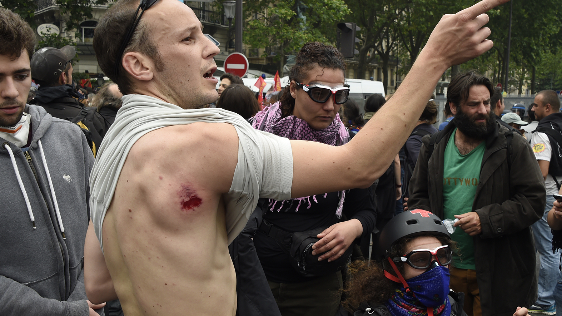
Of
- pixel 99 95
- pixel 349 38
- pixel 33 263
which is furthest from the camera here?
pixel 349 38

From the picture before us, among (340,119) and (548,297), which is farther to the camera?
(548,297)

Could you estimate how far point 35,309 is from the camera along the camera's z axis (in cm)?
206

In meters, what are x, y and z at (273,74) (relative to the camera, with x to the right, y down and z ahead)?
(-0.48, -5.70, 33.25)

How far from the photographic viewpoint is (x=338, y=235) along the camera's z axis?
8.71 feet

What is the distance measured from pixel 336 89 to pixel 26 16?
54.7 ft

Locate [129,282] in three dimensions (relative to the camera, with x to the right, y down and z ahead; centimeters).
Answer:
(-44, 36, 143)

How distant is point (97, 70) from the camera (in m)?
36.7

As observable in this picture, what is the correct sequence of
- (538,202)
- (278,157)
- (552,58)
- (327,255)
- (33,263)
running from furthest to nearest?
(552,58) → (538,202) → (327,255) → (33,263) → (278,157)

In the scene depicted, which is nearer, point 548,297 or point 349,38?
point 548,297

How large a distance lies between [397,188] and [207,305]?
16.1 ft

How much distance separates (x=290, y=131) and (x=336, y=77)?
43 centimetres

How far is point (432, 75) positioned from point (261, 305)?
3.83 ft

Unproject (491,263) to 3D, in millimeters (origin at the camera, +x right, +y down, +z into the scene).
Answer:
(1457, 727, 3323)

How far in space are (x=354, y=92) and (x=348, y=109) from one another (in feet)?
38.1

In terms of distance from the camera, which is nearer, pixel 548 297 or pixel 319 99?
pixel 319 99

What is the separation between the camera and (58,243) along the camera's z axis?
2.21m

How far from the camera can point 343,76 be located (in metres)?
2.99

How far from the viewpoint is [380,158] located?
1242 mm

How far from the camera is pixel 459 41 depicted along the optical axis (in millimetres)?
1245

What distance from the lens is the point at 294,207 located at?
2816 mm

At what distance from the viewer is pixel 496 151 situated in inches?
133

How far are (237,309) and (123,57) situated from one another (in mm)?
1055
